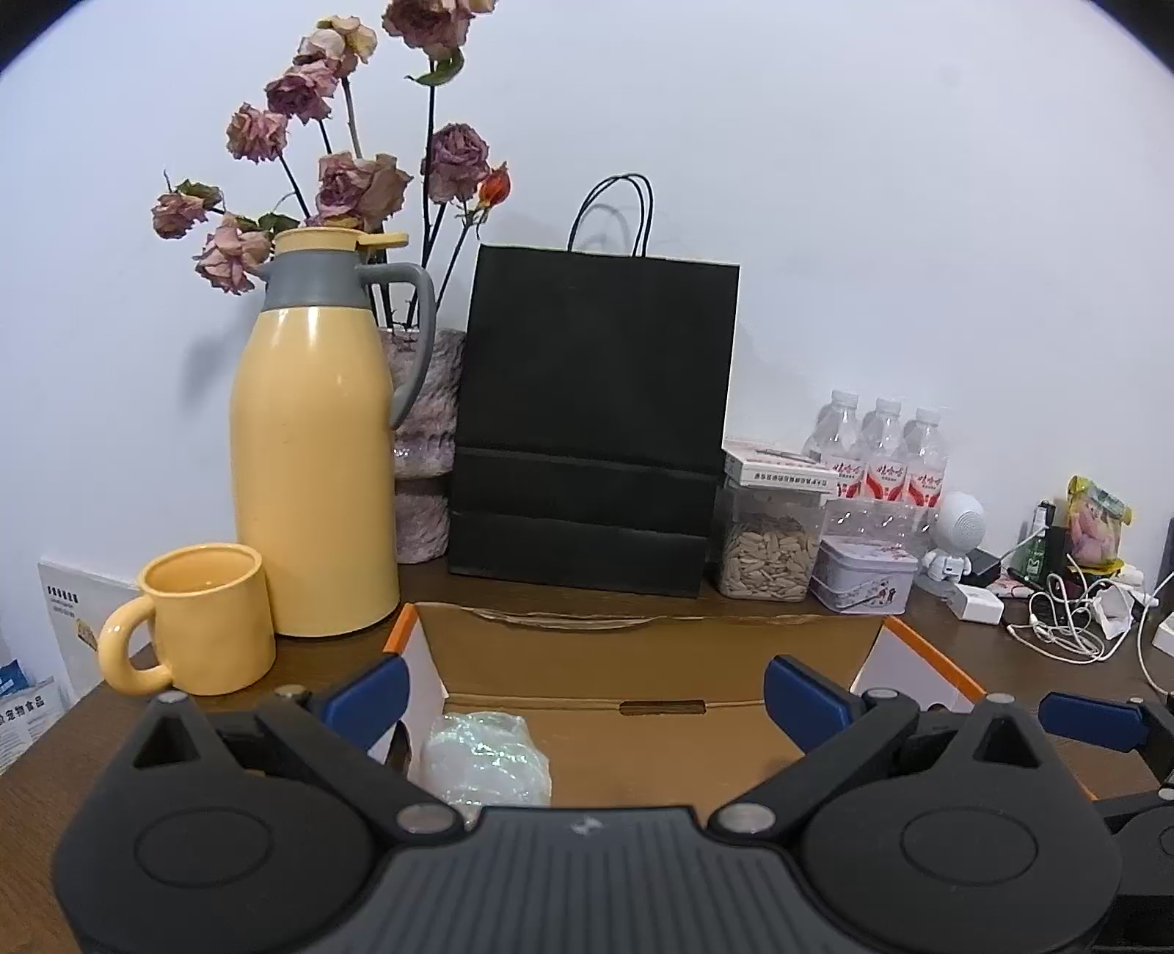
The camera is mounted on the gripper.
- Once the photo is flipped left to right, which side of the frame holds the yellow jug near (315, 412), left or right?
- Right
- If the image were mirrored left to right before planning, on which side, right or left, would the yellow jug near (315, 412) appear?
- Right
